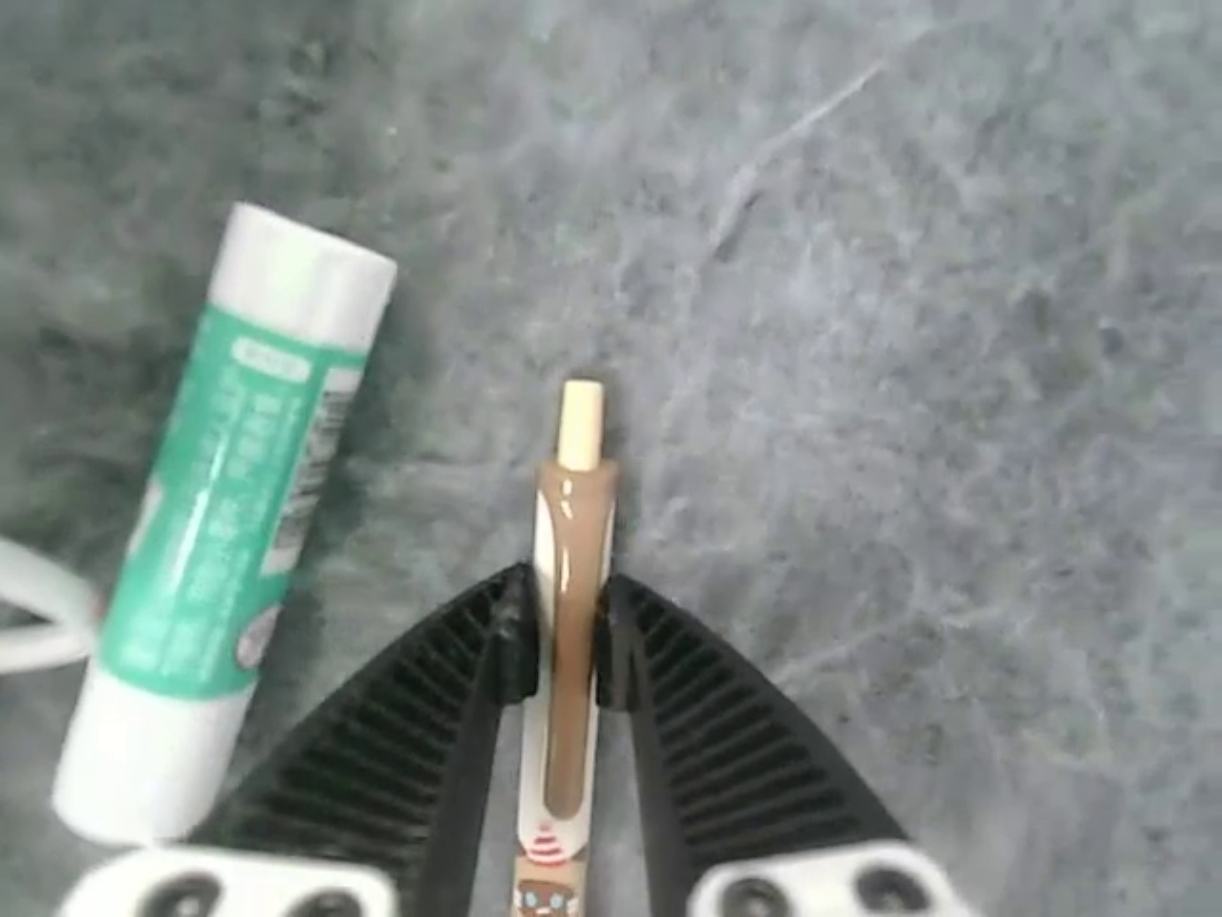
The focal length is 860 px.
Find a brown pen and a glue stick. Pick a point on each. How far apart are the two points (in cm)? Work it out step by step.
Brown pen: at (569, 574), depth ≈ 11.5 cm
Glue stick: at (220, 516), depth ≈ 10.3 cm
Difference in the image plane ≈ 4.2 cm
Depth difference = 11.5 - 10.3 = 1.2 cm
Total distance = √(difference in the image plane² + depth difference²) = √(4.2² + 1.2²) = 4.4 cm
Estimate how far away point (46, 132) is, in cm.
11.3
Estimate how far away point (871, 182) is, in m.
0.122
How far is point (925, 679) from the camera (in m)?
0.132
